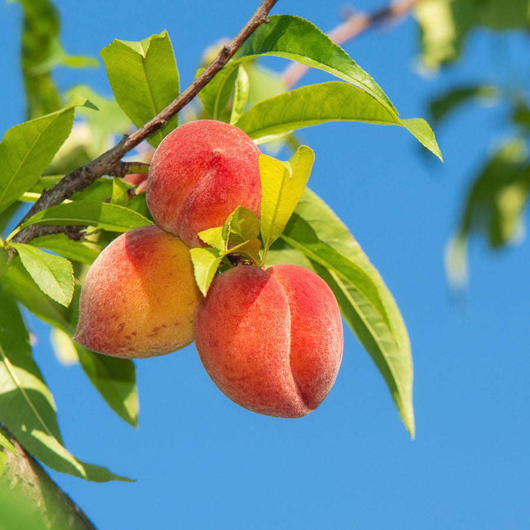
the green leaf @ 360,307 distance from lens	47 centimetres
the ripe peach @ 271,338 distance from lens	37 centimetres
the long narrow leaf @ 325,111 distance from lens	41 centimetres
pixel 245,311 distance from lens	37 centimetres
